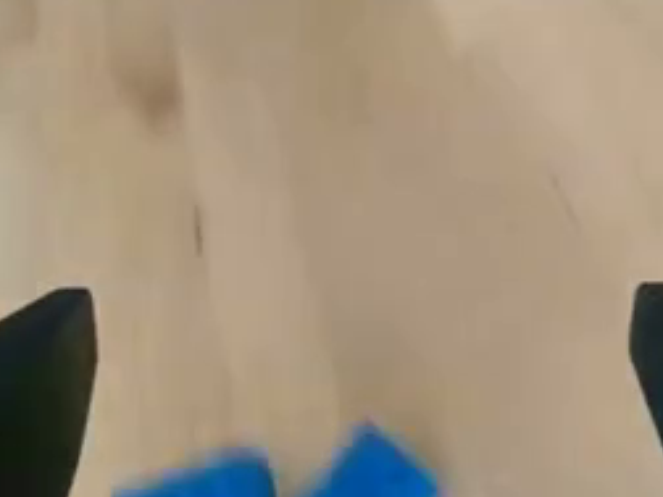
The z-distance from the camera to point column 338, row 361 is thirty-five centimetres.
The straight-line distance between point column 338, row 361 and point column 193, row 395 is seven centimetres.
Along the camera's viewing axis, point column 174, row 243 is forty-one centimetres out.
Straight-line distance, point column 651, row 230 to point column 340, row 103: fifteen centimetres.
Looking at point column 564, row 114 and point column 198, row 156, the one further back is point column 198, row 156.
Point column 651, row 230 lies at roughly thirty-three centimetres from the camera.
